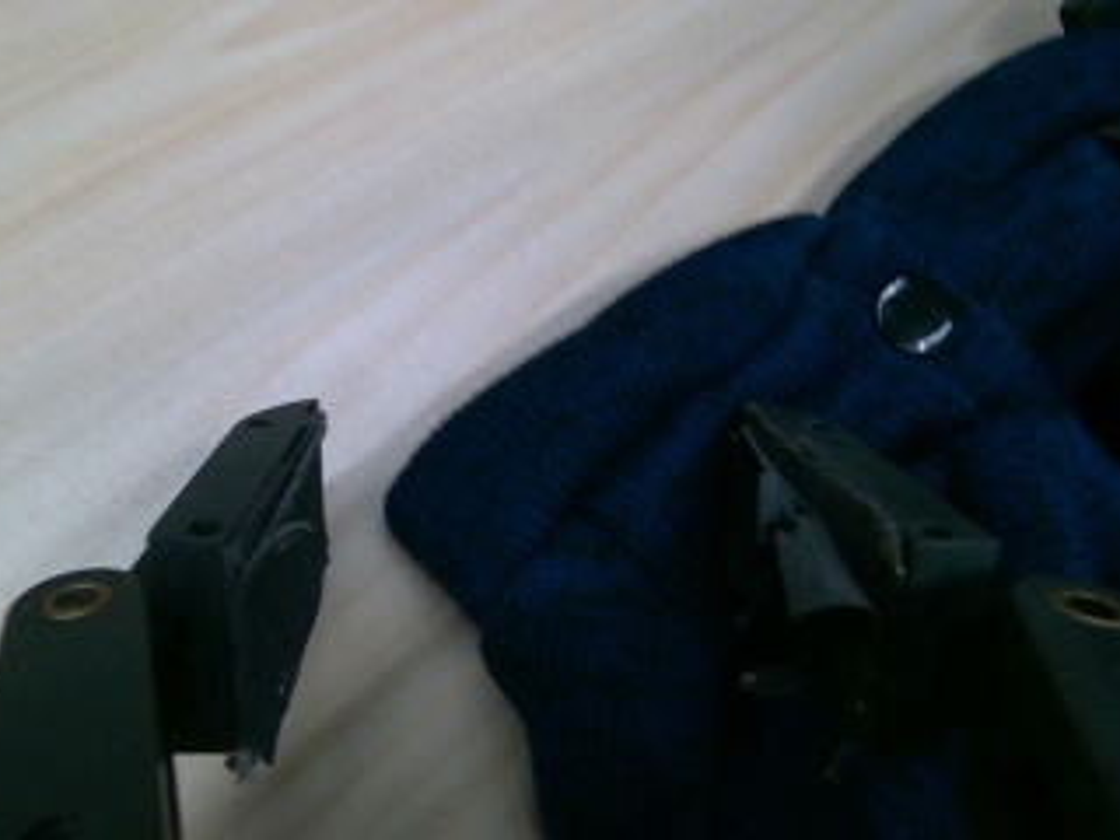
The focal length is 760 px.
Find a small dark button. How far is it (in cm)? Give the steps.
Position in the image: (922, 316)
Edges: (887, 285), (944, 342)
Size in the image = sqrt((944 - 887)^2 + (342 - 285)^2) = 81 px
Actual size ≈ 1.1 cm
Distance = focal length * actual size / size in the image = 760 * 1.1 / 81 = 10.3 cm
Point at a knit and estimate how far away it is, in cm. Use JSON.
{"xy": [631, 509], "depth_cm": 9.2}
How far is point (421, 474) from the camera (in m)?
0.11
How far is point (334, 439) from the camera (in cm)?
11.6
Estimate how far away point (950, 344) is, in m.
0.10
